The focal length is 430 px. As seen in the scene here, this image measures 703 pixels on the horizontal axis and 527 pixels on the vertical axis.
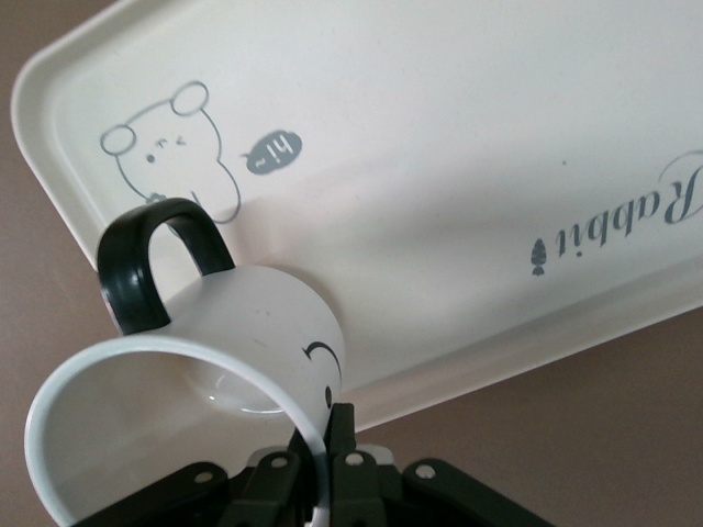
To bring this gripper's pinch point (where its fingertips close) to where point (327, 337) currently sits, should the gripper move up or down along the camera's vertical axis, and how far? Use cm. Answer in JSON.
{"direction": "up", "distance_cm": 3.5}

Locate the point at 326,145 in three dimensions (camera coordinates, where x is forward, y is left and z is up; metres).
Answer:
(0.192, 0.013, 0.055)

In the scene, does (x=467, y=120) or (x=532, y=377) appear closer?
(x=467, y=120)

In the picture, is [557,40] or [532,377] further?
[532,377]

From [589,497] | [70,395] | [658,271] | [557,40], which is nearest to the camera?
[70,395]

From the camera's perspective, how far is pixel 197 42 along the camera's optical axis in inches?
7.30

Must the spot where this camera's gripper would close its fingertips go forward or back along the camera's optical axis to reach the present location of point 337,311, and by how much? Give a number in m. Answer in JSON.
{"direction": "forward", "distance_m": 0.046}

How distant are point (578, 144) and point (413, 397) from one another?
0.462 ft

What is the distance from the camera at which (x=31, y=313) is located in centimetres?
22.9

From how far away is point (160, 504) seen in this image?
9.9 centimetres

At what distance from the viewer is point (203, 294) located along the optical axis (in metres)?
0.14

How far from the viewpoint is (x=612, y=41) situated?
0.17m

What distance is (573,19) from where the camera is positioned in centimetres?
17.1

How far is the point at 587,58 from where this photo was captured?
0.571 ft

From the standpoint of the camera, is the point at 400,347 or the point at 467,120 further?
the point at 400,347

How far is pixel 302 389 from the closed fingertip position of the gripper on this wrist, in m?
0.04

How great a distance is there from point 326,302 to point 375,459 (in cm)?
9.9

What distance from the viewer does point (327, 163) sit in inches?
7.62

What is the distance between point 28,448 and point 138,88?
0.497 feet

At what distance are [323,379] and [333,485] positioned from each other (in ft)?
0.16

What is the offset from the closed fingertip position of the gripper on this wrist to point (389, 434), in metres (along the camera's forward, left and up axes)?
(0.062, -0.029, -0.026)

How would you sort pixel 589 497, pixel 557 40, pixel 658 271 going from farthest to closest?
pixel 589 497
pixel 658 271
pixel 557 40

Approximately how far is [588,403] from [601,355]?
27 millimetres

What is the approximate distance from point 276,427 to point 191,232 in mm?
109

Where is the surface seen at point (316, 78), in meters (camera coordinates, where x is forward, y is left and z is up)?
(0.185, 0.017, 0.083)

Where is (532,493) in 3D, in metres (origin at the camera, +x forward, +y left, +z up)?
(0.229, -0.096, -0.122)

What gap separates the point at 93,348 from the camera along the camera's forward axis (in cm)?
12.0
